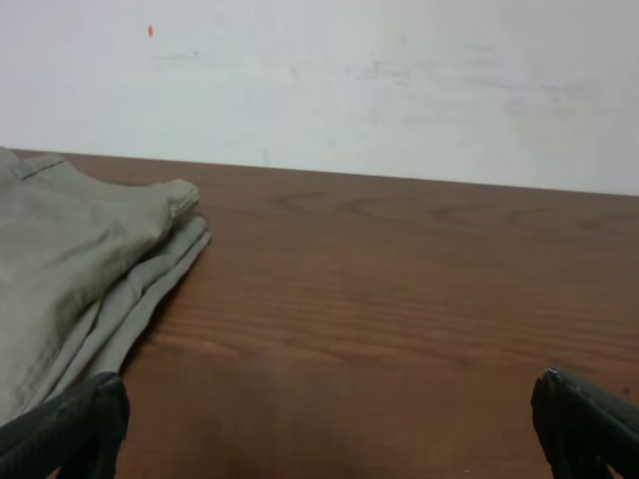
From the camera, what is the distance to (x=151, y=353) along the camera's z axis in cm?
31.4

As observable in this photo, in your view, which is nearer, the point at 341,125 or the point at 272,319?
the point at 272,319

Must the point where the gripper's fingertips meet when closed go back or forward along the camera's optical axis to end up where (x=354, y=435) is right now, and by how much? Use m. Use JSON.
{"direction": "forward", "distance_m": 0.173}

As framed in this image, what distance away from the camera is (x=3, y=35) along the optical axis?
537mm

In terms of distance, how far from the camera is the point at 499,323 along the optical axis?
1.201ft

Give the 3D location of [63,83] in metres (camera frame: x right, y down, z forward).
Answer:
(-0.330, -0.202, 0.563)

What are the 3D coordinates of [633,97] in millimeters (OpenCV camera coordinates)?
(408, -185, 544)

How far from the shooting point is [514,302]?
0.393 meters

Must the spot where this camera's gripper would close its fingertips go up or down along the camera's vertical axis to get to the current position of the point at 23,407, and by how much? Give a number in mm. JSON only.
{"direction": "down", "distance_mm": 50}

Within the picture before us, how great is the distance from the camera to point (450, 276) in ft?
1.381

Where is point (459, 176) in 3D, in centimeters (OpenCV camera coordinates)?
(20.0, -9.0, 60.8)

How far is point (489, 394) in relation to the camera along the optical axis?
0.302m

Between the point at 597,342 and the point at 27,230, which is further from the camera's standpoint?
the point at 597,342

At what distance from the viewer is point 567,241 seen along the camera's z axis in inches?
19.60

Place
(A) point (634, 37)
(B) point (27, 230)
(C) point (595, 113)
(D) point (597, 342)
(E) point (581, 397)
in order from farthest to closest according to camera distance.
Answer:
(C) point (595, 113)
(A) point (634, 37)
(D) point (597, 342)
(B) point (27, 230)
(E) point (581, 397)

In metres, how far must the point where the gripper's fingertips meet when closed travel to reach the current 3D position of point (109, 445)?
0.046

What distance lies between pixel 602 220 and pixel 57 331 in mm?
609

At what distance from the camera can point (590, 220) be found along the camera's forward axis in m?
0.550

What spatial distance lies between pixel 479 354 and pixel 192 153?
45.6 centimetres

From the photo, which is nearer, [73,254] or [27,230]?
[73,254]

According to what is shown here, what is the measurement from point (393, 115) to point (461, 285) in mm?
262

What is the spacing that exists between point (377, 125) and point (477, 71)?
5.51 inches

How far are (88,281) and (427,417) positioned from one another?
0.240 m

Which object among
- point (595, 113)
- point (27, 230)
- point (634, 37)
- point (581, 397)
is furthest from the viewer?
point (595, 113)

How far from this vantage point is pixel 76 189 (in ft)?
1.416

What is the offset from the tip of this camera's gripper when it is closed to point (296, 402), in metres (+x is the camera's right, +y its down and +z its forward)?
(-0.017, 0.074, 0.191)

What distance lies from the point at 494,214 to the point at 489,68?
183mm
